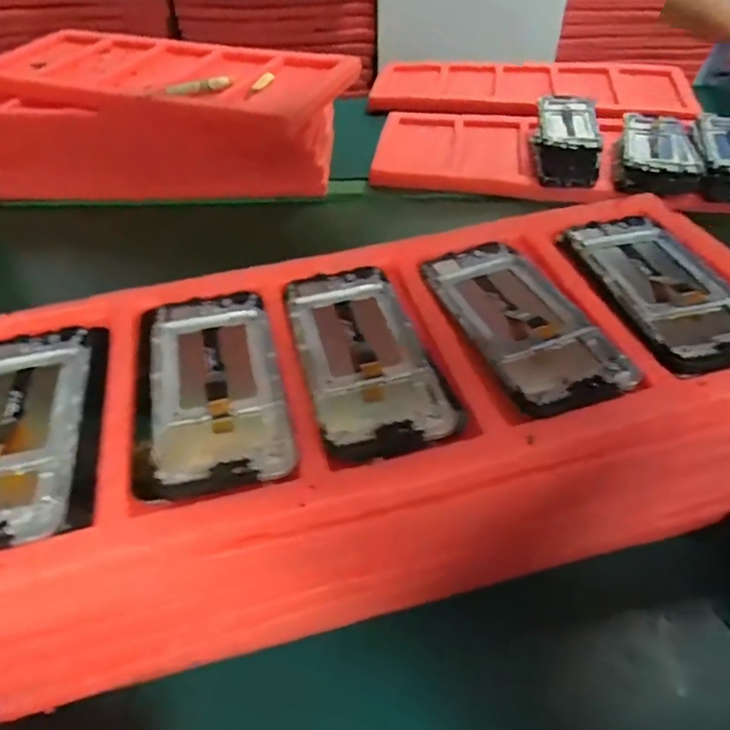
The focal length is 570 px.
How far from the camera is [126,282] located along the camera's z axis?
91.2cm

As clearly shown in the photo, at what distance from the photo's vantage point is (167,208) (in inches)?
32.60

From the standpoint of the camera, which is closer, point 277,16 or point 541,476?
point 541,476

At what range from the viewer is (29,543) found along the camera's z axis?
269 mm

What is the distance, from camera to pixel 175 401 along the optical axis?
33.0cm

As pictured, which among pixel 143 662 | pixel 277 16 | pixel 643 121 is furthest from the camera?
pixel 277 16

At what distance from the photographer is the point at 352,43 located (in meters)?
1.749

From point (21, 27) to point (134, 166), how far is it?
5.130ft

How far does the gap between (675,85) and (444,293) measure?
965 millimetres

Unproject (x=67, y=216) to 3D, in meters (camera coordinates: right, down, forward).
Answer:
(-0.449, -0.224, 0.846)

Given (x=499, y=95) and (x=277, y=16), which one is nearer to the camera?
(x=499, y=95)

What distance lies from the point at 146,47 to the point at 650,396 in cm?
94.1

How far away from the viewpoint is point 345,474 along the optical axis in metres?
0.295

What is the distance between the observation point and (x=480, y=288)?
39.9cm

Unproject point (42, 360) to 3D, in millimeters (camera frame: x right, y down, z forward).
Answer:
(-207, -3, 359)

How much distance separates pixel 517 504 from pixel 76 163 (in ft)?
2.628

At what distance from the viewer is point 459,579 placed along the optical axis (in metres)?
0.411

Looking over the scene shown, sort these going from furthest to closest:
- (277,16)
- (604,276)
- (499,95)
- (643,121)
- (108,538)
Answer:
(277,16) → (499,95) → (643,121) → (604,276) → (108,538)

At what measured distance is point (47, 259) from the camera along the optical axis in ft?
2.895

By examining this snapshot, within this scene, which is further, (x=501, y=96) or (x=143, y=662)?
(x=501, y=96)

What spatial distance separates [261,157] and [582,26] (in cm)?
129.2

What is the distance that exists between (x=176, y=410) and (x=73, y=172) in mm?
682

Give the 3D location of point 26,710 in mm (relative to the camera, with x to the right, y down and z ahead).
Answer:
(-205, 209, 337)
